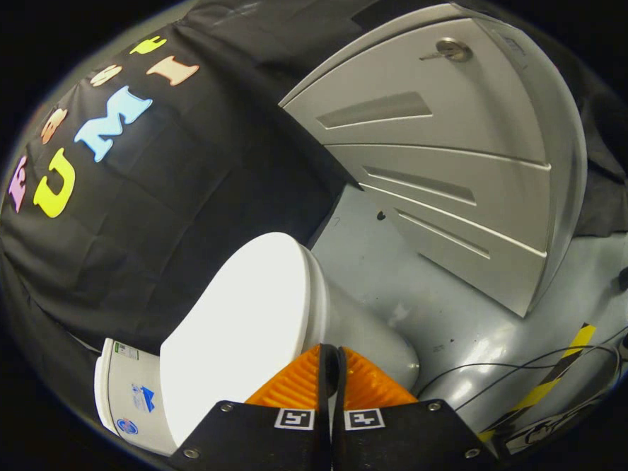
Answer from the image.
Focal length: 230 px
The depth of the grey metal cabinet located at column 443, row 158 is 165 millimetres.
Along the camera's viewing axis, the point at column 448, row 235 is 300 millimetres out.
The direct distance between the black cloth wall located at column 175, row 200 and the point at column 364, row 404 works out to 972 millimetres.
